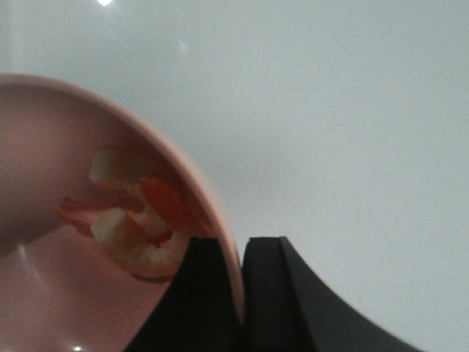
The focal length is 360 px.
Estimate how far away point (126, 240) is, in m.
0.168
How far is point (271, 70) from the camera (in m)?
0.243
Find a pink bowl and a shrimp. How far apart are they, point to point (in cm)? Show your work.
Pink bowl: pixel (67, 300), depth: about 17.0 cm
Shrimp: pixel (145, 242), depth: about 16.8 cm
Gap across the image: about 4.5 cm
Depth gap = 17.0 - 16.8 = 0.2 cm
Distance = sqrt(gap across the image^2 + depth gap^2) = sqrt(4.5^2 + 0.2^2) = 4.5 cm
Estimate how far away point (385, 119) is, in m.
0.244
